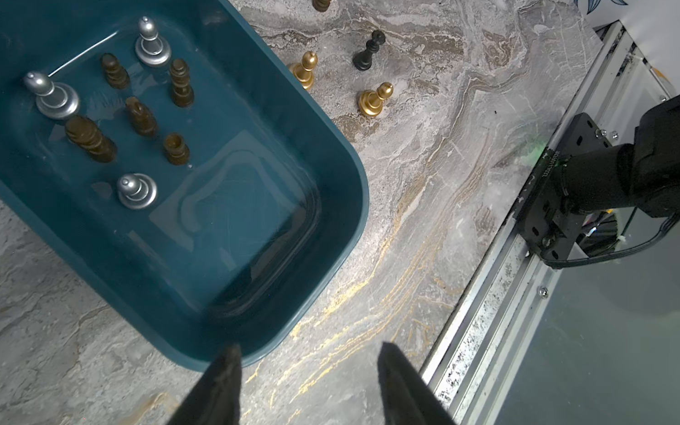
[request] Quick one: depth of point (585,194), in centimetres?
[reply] 35.7cm.
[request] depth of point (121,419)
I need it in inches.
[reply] 7.8in.
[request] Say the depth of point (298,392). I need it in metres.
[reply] 0.247m.
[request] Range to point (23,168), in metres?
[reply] 0.166m.
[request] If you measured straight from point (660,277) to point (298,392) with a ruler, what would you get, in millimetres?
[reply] 493mm.
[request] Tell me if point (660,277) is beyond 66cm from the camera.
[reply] No.
